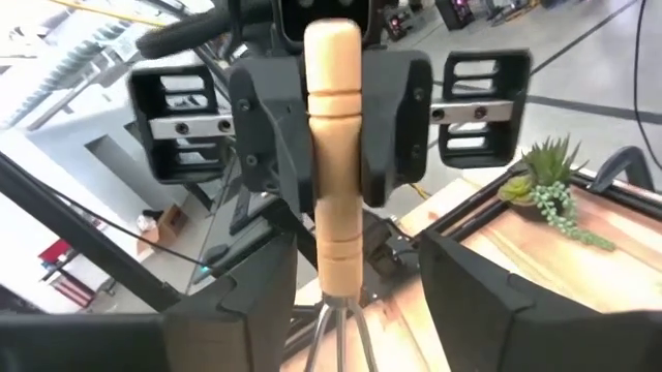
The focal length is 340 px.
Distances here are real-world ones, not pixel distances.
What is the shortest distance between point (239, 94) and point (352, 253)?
8.1cm

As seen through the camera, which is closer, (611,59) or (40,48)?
(611,59)

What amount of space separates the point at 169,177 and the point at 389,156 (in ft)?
0.399

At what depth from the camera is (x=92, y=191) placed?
5291mm

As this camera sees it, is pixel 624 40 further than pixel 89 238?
Yes

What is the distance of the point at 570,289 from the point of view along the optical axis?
0.468 m

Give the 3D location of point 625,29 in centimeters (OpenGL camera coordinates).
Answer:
(217.2, 116.1, -242.3)

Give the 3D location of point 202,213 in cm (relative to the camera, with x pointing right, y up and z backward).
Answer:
(-209.9, -41.9, -558.6)

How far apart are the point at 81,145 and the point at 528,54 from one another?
6.606 metres

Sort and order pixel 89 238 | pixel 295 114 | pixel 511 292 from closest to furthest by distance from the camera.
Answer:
pixel 511 292, pixel 295 114, pixel 89 238

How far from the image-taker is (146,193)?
19.290 ft

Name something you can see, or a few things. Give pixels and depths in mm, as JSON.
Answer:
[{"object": "wooden-handled hand rake", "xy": [333, 155], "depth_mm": 108}]

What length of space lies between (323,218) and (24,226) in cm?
638.9

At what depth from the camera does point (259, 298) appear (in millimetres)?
64

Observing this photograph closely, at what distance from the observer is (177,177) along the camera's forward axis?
16.9cm

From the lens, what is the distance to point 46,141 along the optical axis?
5.029 metres

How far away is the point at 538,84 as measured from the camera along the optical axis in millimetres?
2588

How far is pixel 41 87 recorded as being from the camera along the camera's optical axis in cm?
432.0
